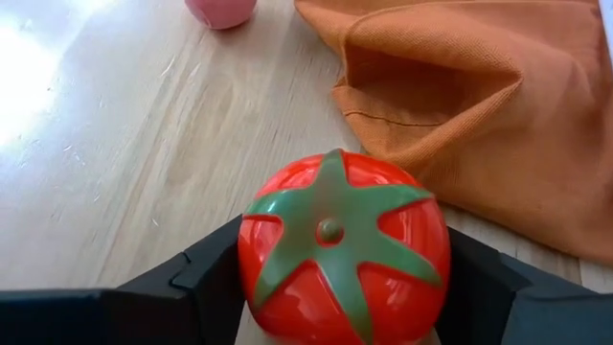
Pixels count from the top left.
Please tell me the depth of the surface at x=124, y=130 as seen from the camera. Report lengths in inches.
around 4.9 in
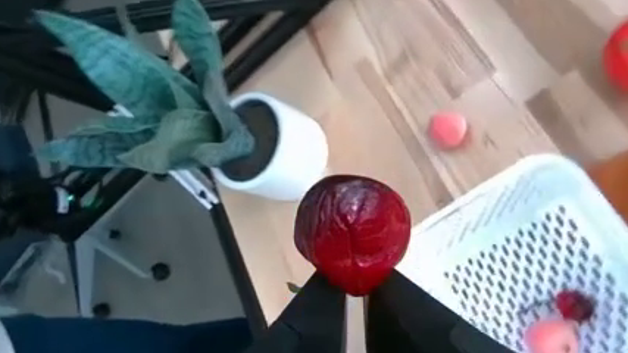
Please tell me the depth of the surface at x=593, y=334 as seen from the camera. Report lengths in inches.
around 12.6 in
